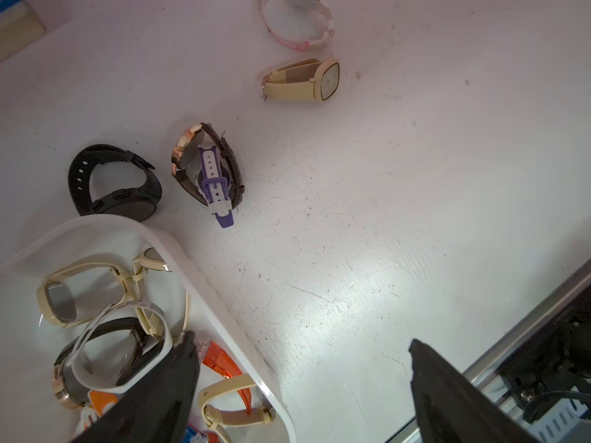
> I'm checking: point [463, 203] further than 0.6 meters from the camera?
no
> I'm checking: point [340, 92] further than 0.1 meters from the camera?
yes
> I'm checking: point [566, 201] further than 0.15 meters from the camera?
yes
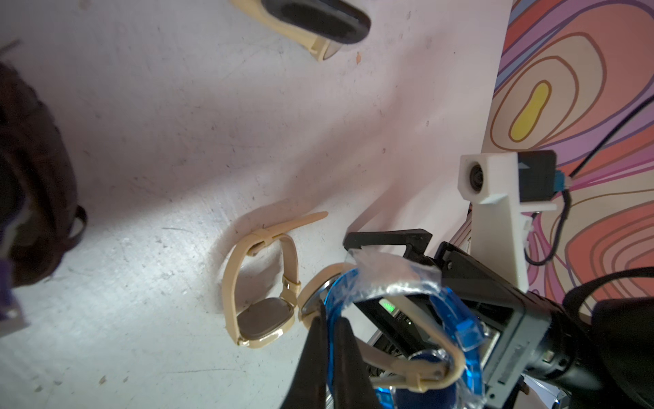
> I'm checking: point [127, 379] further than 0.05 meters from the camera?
yes
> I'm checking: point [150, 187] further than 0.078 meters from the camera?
yes
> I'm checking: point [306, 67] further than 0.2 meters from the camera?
no
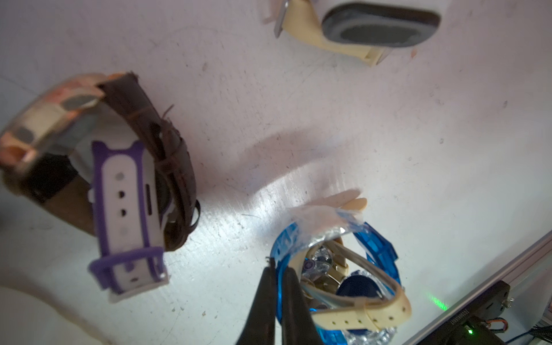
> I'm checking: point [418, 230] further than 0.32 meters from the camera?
no
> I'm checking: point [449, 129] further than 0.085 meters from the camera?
yes
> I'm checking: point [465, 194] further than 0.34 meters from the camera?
no
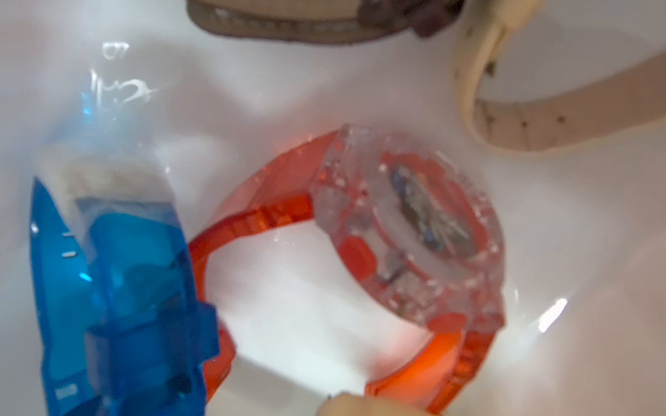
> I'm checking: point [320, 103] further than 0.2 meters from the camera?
no
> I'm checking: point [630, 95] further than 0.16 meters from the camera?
no
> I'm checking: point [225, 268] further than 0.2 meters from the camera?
no
